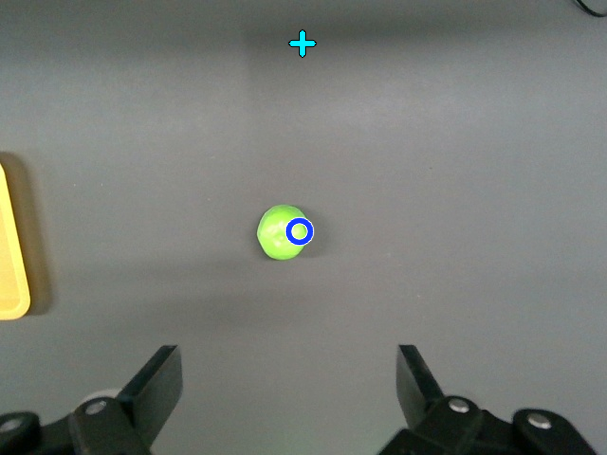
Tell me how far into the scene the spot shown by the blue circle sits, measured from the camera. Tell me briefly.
Somewhere near 51.1 centimetres.
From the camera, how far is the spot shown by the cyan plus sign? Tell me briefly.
Close to 51.4 centimetres.
